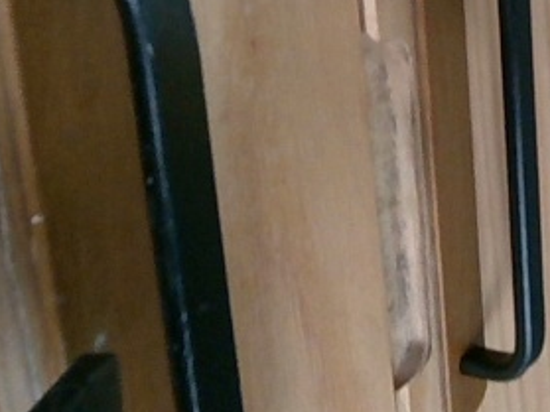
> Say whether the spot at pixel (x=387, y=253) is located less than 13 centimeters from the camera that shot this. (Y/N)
N.
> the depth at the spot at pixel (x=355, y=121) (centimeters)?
About 23.7 centimeters from the camera.
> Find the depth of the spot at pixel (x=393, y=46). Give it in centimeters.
That's 24.7 centimeters.
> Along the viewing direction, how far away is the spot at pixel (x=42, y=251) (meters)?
0.163 meters.
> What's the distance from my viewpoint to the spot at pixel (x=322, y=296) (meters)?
0.231 meters from the camera.
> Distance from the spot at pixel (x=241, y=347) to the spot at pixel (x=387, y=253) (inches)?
I get 2.8 inches.
